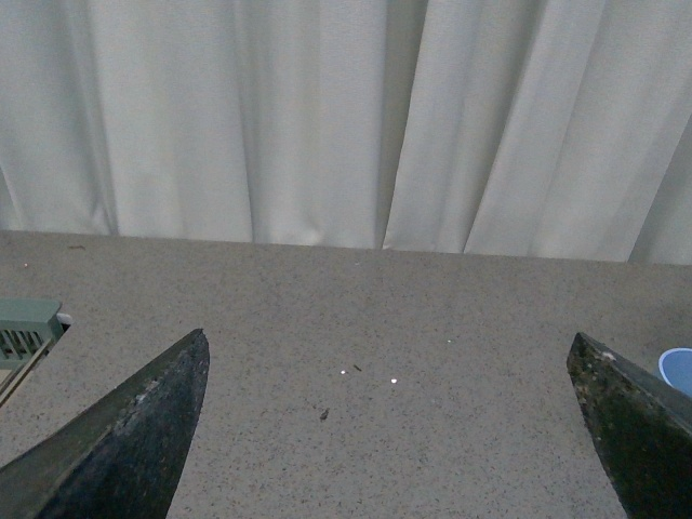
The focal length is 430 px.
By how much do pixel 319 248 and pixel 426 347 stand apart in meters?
0.245

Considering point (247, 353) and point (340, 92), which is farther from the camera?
point (340, 92)

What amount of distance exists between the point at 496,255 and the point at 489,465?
0.368 m

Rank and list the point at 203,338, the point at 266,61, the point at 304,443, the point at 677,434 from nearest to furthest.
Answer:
the point at 677,434 → the point at 203,338 → the point at 304,443 → the point at 266,61

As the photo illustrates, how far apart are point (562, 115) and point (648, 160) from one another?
0.152 meters

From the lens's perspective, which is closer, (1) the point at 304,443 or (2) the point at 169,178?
(1) the point at 304,443

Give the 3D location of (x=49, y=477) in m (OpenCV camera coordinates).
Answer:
(-0.040, 0.029, 0.058)

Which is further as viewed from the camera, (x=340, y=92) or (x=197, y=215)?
(x=197, y=215)

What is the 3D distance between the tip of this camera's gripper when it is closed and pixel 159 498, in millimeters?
56

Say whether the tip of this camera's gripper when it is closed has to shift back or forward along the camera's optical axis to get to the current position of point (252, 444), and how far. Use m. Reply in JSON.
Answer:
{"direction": "forward", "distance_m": 0.278}

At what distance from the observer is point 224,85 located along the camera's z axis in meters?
0.533

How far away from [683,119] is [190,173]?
0.656 m

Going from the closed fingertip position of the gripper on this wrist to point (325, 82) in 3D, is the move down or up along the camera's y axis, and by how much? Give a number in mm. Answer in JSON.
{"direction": "up", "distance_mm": 246}

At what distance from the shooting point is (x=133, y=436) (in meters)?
0.070

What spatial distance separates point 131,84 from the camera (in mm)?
532

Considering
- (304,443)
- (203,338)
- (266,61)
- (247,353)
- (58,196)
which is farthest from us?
(58,196)

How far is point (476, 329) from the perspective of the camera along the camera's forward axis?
20.79 inches

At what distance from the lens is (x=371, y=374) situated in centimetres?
45.5

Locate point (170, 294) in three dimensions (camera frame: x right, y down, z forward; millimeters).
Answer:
(-222, 36, 545)

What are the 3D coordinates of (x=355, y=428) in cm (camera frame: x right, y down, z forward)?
(0.9, 15.1, 40.0)

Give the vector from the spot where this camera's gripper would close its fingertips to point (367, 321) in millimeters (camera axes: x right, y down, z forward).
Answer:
(16, 49, 424)

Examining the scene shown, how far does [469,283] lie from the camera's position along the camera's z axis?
60.7 cm

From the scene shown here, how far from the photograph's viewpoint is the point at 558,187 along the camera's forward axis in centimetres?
62.4

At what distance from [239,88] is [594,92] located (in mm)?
453

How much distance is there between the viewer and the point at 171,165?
1.950 ft

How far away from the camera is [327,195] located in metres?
0.622

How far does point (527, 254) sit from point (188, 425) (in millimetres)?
673
